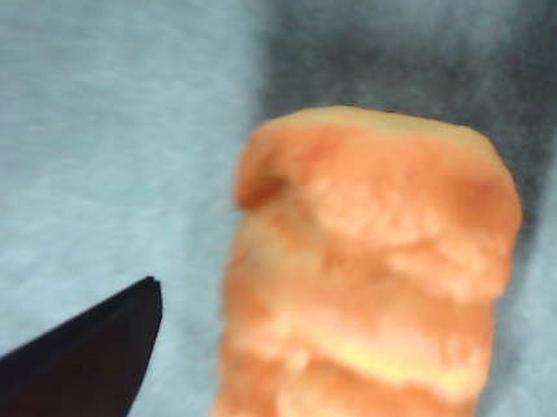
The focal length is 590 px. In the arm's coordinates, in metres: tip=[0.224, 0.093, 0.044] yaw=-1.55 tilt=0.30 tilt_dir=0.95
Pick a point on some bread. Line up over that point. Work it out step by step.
Bread: at (368, 286)
Where the gripper would land: (369, 293)
Error right in the image ≈ 0.003 m
Error up in the image ≈ 0.010 m
Image right, in the arm's axes = (cos(yaw), sin(yaw)) = (cos(-1.55), sin(-1.55)) = (0.021, -1.000)
Image up, in the arm's axes = (-sin(yaw), cos(yaw)) = (1.000, 0.021)
Move = error right · image right + error up · image up = 0.003 · (0.021, -1.000) + 0.010 · (1.000, 0.021) = (0.010, -0.003) m
New position = tip + move = (0.224, 0.093) + (0.010, -0.003) = (0.234, 0.090) m
Distance to move = √(0.010² + (-0.003)²) = 0.010 m
Lined up before the move (within 0.02 m)? 0.010 < 0.02, so yes
